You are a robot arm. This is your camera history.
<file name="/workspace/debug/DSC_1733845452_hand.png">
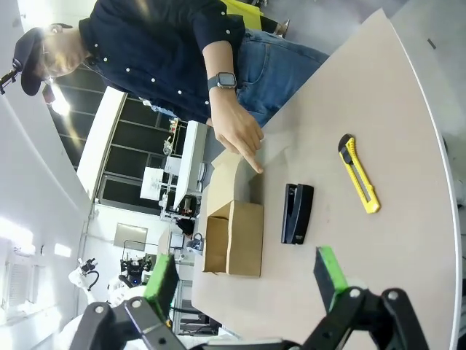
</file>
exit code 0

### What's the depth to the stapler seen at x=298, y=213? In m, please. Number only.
0.47

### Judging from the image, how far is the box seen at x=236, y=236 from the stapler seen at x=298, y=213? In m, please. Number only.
0.20

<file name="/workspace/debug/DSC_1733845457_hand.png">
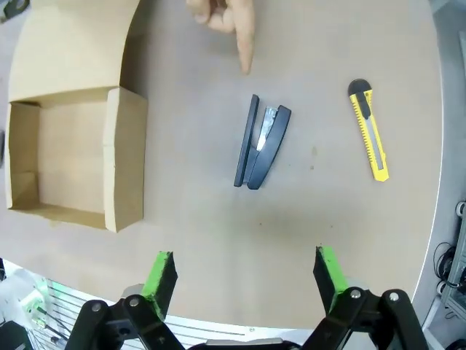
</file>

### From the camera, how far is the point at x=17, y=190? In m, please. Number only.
0.35

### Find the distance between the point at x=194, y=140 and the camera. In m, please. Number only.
0.36

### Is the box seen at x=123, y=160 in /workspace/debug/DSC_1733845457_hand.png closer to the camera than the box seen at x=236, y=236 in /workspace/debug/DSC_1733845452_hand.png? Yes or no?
yes

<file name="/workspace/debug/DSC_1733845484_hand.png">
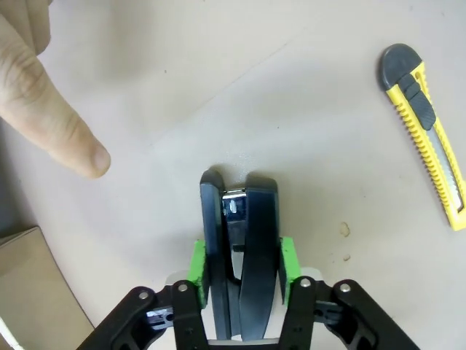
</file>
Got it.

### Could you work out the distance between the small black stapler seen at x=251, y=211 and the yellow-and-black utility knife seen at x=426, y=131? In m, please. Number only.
0.12

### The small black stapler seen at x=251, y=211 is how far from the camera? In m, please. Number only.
0.14

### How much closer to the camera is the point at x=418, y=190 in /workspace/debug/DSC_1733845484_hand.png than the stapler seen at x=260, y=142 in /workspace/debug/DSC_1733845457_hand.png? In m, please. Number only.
0.18

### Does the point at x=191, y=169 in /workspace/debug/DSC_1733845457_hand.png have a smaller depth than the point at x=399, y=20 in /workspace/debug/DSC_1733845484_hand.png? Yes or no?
no

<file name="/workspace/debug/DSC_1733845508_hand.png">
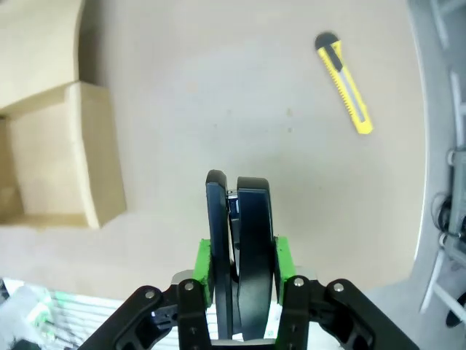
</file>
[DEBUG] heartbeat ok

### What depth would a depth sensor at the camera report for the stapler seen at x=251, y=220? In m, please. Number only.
0.13

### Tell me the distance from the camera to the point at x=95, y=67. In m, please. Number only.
0.33

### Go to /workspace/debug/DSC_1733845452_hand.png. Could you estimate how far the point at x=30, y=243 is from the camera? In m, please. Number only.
2.52

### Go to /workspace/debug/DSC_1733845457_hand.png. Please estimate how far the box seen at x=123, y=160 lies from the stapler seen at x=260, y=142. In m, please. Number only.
0.18

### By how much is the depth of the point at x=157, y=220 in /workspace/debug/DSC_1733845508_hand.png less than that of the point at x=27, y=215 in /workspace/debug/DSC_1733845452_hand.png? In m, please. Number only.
2.09

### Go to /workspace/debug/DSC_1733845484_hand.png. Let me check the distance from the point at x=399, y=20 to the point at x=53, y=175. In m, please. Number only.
0.28

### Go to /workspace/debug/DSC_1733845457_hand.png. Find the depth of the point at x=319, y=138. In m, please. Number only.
0.34

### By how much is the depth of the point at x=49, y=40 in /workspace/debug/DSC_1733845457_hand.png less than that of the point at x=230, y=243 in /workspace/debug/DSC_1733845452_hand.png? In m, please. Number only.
0.32

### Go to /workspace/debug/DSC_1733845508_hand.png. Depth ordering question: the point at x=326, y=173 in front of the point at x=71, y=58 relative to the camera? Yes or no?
no

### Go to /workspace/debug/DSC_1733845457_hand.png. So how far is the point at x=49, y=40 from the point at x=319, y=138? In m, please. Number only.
0.43

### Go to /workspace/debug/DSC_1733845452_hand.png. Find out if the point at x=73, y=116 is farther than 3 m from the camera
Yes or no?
yes

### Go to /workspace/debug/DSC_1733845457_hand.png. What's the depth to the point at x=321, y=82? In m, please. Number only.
0.34

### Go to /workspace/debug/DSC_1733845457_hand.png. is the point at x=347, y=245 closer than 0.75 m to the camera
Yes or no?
yes

